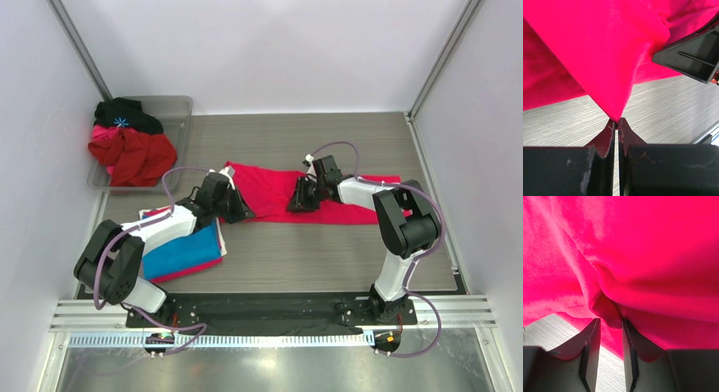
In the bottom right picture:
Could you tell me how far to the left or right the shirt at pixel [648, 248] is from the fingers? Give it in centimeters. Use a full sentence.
The left/right displacement of the shirt at pixel [648, 248] relative to the tool tip is 2.4 centimeters right.
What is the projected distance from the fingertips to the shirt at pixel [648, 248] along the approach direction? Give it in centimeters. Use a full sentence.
The remaining forward travel before the fingers are even with the shirt at pixel [648, 248] is 1.0 centimeters.
